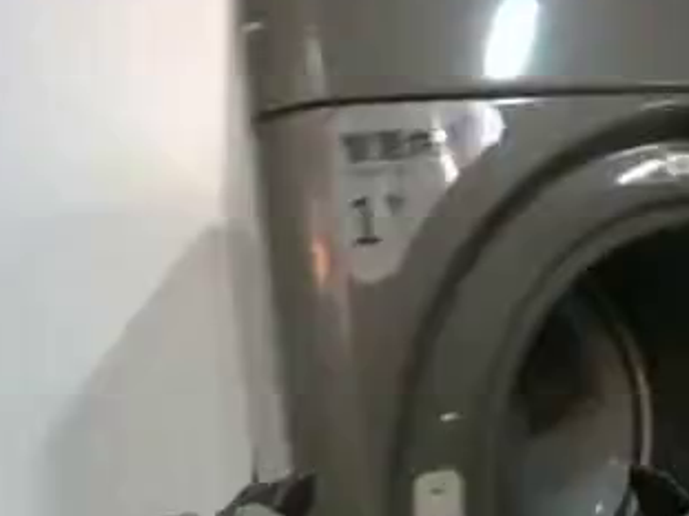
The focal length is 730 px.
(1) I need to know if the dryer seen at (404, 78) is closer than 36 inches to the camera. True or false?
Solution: true
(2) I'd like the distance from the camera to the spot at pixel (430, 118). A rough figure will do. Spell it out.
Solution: twenty-one inches
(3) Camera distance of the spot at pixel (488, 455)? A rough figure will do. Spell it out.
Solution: twenty inches
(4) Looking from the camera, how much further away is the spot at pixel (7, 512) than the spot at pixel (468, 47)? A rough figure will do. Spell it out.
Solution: twenty-six inches
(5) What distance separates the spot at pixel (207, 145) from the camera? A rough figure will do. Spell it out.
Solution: fifty-five inches
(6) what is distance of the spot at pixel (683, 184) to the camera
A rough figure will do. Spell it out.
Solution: twenty-two inches
